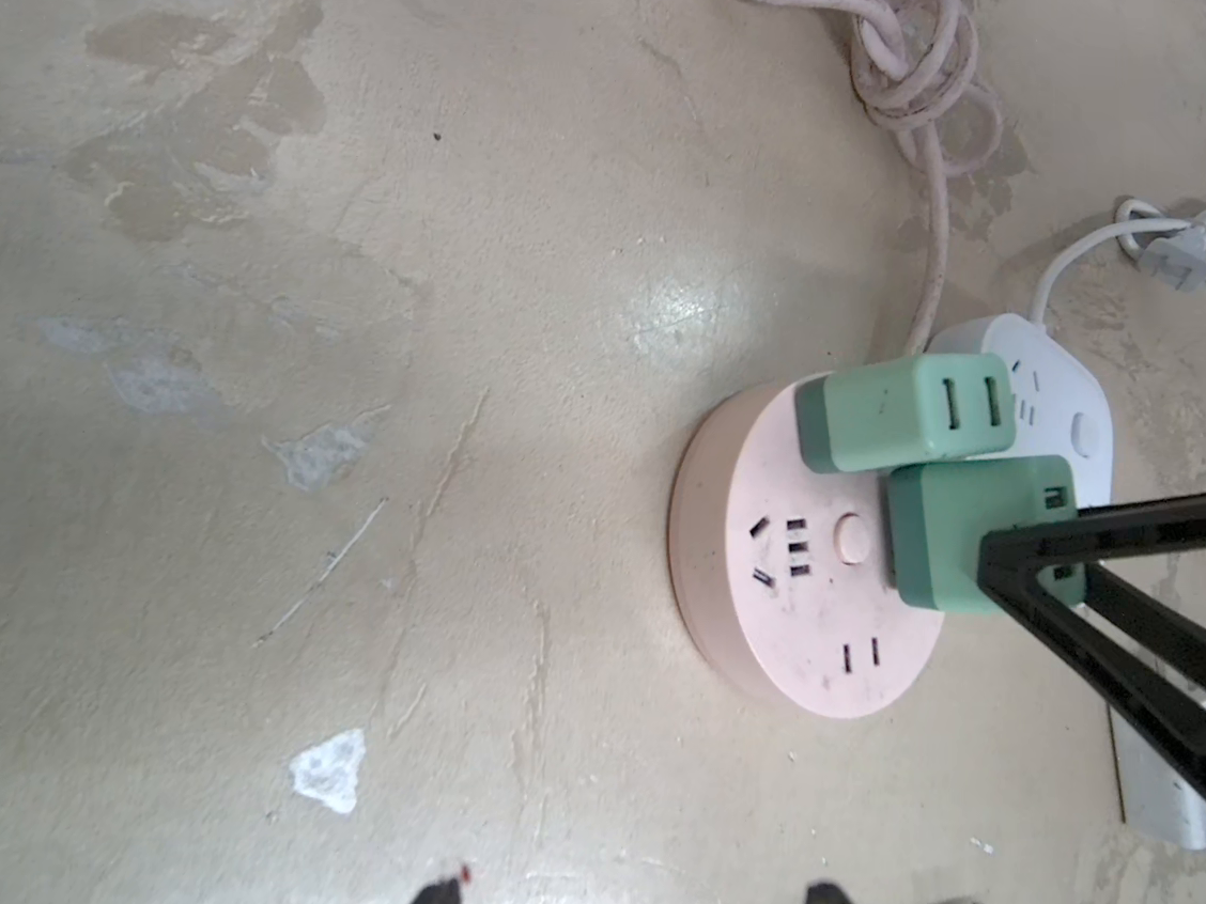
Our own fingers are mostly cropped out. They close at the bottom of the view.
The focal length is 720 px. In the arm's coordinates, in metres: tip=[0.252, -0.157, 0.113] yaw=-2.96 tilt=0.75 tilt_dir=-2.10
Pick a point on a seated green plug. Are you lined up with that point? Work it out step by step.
Seated green plug: at (902, 412)
Going straight down, the gripper lands at: (416, 677)
Gap right in the picture ≈ 0.105 m
Gap up in the picture ≈ 0.061 m
Picture right, in the arm's axes = (cos(yaw), sin(yaw)) = (cos(-2.96), sin(-2.96)) = (-0.984, -0.181)
Picture up, in the arm's axes = (-sin(yaw), cos(yaw)) = (0.181, -0.984)
Move = gap right × picture right + gap up × picture up = 0.105 × (-0.984, -0.181) + 0.061 × (0.181, -0.984) = (-0.092, -0.079) m
Goal = tip + move = (0.252, -0.157) + (-0.092, -0.079) = (0.160, -0.236) m
Length of the move = √((-0.092)² + (-0.079)²) = 0.121 m
Lined up (within 0.02 m)? 0.121 ≥ 0.02, so no
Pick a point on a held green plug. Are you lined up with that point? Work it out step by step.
Held green plug: at (970, 525)
Going straight down, the gripper lands at: (416, 677)
Gap right in the picture ≈ 0.138 m
Gap up in the picture ≈ 0.034 m
Picture right, in the arm's axes = (cos(yaw), sin(yaw)) = (cos(-2.96), sin(-2.96)) = (-0.984, -0.181)
Picture up, in the arm's axes = (-sin(yaw), cos(yaw)) = (0.181, -0.984)
Move = gap right × picture right + gap up × picture up = 0.138 × (-0.984, -0.181) + 0.034 × (0.181, -0.984) = (-0.130, -0.058) m
Goal = tip + move = (0.252, -0.157) + (-0.130, -0.058) = (0.122, -0.215) m
Length of the move = √((-0.130)² + (-0.058)²) = 0.142 m
Lined up (within 0.02 m)? 0.142 ≥ 0.02, so no
